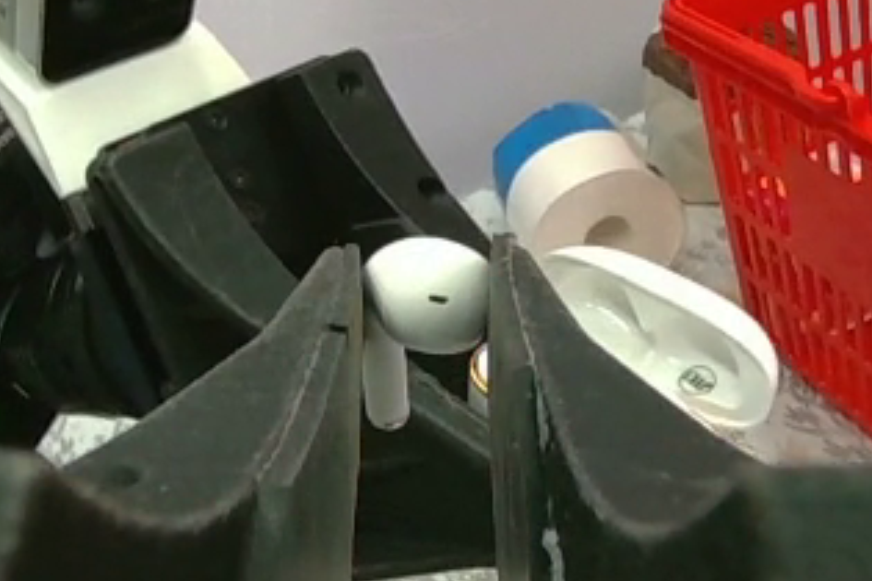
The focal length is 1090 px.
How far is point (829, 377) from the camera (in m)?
0.631
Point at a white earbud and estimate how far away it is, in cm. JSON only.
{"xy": [422, 280], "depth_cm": 13.9}
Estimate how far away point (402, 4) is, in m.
0.877
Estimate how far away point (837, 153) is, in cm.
52.1
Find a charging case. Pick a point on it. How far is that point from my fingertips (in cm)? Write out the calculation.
Where the fingertips would meet: at (428, 274), depth ≈ 14.9 cm
Charging case: at (674, 330), depth ≈ 20.3 cm
Ahead = object depth − fingertip depth = 20.3 − 14.9 = 5.4 cm
Right of the fingertips ≈ 4.5 cm
Down from the fingertips ≈ 1.8 cm
Straight-line distance = √(ahead² + right² + down²) = √(5.4² + 4.5² + 1.8²) = 7.3 cm
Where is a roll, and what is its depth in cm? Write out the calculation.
Position in the image: (577, 189)
Edges: (495, 172), (671, 188)
Span in pixels = √((671 − 495)² + (188 − 172)²) = 177 px
Real span ≈ 12.7 cm
Depth = focal length × real span / span in pixels = 1090 × 12.7 / 177 = 78.2 cm
